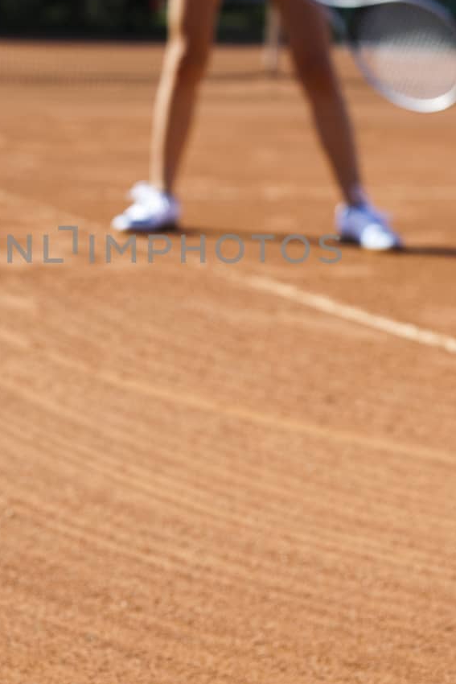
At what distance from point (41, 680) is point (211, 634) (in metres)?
0.31

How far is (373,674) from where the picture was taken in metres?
2.41

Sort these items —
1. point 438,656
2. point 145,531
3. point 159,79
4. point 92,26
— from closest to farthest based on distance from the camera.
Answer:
point 438,656 → point 145,531 → point 159,79 → point 92,26

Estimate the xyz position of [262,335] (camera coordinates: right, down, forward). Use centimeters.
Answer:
(9, -2, 436)

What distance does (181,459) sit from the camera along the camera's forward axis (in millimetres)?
3321

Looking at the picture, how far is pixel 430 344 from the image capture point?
4.34 m

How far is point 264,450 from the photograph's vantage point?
3407mm

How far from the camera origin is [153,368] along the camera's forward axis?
3999mm

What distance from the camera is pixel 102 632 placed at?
2522 millimetres

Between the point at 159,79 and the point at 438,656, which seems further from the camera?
the point at 159,79

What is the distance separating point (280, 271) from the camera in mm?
5205

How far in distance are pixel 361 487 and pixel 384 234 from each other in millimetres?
2483

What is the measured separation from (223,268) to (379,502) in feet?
7.18

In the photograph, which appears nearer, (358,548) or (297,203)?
(358,548)

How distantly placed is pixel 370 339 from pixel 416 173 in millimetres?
3760

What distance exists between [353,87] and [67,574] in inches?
506

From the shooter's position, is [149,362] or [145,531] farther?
[149,362]

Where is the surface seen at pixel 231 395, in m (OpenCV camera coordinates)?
(0.01, 0.13, 3.79)

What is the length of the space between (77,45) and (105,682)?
1923cm

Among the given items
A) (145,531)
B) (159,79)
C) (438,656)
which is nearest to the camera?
(438,656)

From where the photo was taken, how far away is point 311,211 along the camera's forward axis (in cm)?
656

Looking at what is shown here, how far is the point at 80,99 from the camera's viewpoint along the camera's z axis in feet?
41.5

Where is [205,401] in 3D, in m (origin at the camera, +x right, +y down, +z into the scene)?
(-0.05, 0.14, 3.74)
